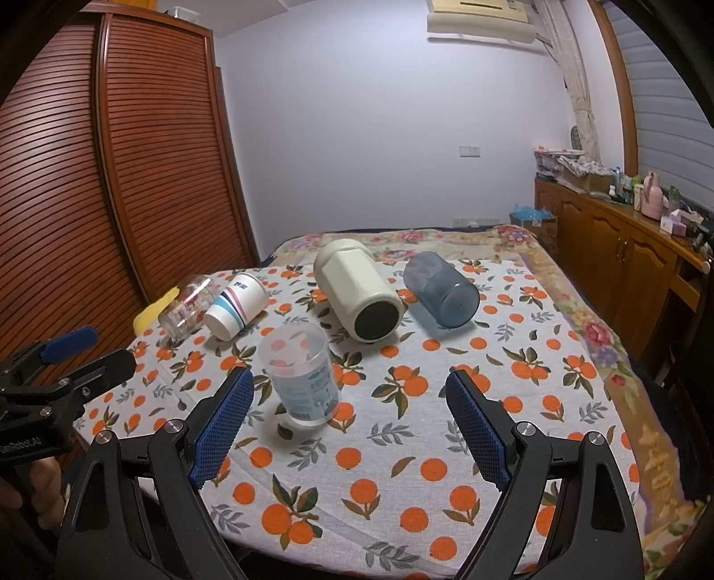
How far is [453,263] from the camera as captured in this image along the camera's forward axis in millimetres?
472

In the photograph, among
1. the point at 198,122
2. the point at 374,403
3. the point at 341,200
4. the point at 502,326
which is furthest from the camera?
the point at 341,200

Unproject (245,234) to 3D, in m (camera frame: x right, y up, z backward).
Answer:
(-0.574, 0.337, -1.402)

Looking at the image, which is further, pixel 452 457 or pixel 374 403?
pixel 374 403

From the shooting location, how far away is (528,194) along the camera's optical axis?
6.060 feet

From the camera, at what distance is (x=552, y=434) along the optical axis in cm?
16.7

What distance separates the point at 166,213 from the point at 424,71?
199.2 centimetres

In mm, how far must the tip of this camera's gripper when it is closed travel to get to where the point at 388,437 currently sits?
118

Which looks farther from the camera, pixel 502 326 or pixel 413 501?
pixel 502 326

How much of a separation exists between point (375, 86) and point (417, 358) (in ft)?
7.055

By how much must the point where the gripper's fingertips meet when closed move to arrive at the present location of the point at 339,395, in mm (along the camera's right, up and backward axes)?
(-11, -58, -116)

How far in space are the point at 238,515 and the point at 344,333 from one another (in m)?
0.243

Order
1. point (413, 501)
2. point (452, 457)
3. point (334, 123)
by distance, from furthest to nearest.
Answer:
point (334, 123)
point (452, 457)
point (413, 501)

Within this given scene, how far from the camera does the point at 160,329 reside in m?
0.401

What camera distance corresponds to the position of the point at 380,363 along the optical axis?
0.944ft

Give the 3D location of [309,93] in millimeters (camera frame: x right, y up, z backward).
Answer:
(-327, 1607, -1736)

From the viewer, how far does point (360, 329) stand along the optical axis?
0.298m

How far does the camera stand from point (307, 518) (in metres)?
0.150

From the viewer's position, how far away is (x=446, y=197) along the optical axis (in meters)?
2.031

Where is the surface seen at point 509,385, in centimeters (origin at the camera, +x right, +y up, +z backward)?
(15.7, -8.9, -22.8)

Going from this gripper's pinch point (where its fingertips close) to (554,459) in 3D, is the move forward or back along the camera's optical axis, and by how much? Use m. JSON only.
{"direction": "back", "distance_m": 0.075}

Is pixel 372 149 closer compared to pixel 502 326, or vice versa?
pixel 502 326

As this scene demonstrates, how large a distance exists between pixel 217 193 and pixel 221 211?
8.9cm

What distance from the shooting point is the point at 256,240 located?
2505 millimetres

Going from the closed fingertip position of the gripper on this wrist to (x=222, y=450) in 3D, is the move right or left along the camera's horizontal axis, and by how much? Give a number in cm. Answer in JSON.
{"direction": "left", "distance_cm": 4.5}

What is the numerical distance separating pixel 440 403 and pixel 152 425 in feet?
1.011

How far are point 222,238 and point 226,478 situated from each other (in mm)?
1230
